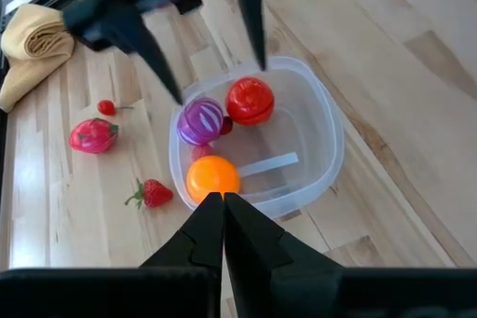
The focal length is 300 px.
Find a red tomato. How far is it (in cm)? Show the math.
Pixel: (250, 97)
Endpoints: (225, 101), (274, 101)
Span in the image = 274 - 225 = 49 px
Real span ≈ 5.0 cm
Distance = focal length * real span / span in the image = 300 * 5.0 / 49 = 30.6 cm
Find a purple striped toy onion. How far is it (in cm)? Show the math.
Pixel: (200, 118)
Endpoints: (194, 145), (206, 97)
Span in the image = sqrt((206 - 194)^2 + (145 - 97)^2) = 49 px
Real span ≈ 5.2 cm
Distance = focal length * real span / span in the image = 300 * 5.2 / 49 = 31.8 cm
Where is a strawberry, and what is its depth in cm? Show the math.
Pixel: (153, 193)
Endpoints: (149, 179), (149, 207)
Span in the image = 207 - 179 = 28 px
Real span ≈ 3.2 cm
Distance = focal length * real span / span in the image = 300 * 3.2 / 28 = 34.3 cm
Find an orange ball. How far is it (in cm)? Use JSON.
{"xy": [212, 174], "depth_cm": 28.2}
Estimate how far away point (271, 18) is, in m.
0.41
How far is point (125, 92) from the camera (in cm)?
46.1
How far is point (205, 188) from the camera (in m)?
0.28
